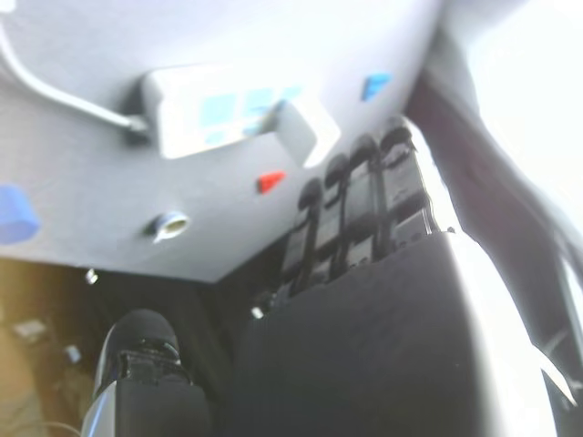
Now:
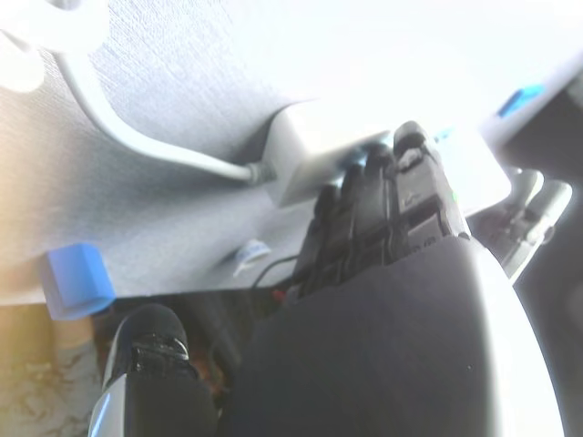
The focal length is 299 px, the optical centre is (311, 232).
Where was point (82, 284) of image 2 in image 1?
[12, 211]
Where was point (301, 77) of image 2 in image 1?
[158, 50]
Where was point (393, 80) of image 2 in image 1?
[237, 58]
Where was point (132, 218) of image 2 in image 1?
[50, 165]
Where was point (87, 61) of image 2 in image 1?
[10, 32]
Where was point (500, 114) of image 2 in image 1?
[363, 99]
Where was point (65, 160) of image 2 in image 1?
out of view
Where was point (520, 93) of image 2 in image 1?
[370, 79]
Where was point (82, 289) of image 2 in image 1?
[12, 213]
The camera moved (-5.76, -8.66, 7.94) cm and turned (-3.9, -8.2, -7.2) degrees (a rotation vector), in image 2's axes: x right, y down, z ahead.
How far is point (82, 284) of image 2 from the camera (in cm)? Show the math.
Match in image 1: (12, 211)
Lens distortion: too large to triangulate
Depth: about 16.6 cm
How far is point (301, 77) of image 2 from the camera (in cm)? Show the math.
Match in image 1: (158, 50)
Lens distortion: small
Without the rotation = (158, 50) rotated by (3.9, 8.2, 7.2) degrees = (227, 17)
Shift in x = 227 - 301 = -74 px
Pixels from centre = 227 - 311 = -84 px
Depth = (focal length * move right - pixels from centre * move ahead) / shift = (299 * (-5.76) - (-84) * 7.94) / (-74) = (-1722.24 - (-666.96)) / (-74) = -1055.28 / (-74) = 14.3 cm
